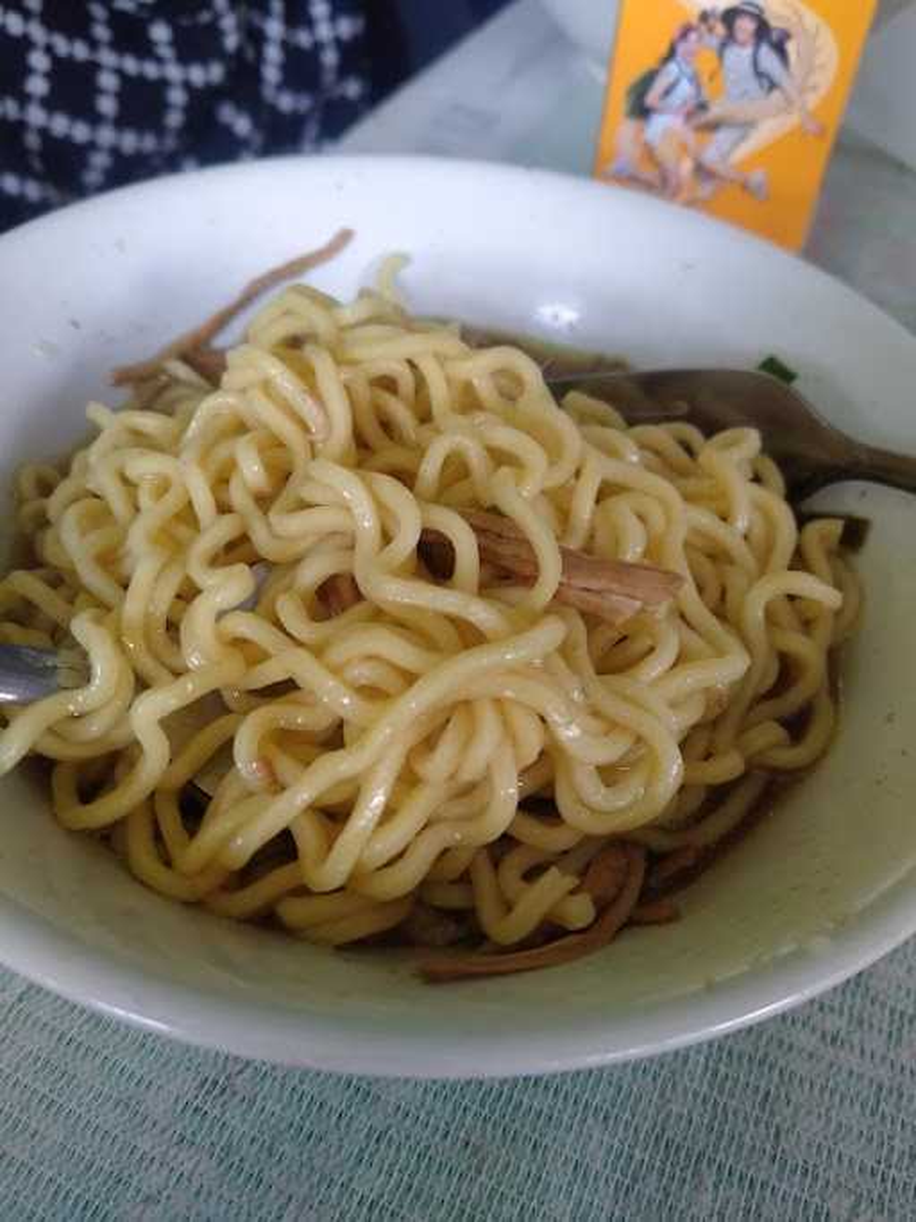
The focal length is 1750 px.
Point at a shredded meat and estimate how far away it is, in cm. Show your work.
Location: (578, 569)
Endpoints: (423, 534), (673, 596)
Size in the image = sqrt((673 - 423)^2 + (596 - 534)^2) = 258 px
Real size ≈ 4.6 cm
Depth = focal length * real size / size in the image = 1750 * 4.6 / 258 = 31.2 cm
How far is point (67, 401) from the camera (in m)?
0.352
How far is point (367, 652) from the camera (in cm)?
30.0
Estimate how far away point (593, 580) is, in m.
0.310
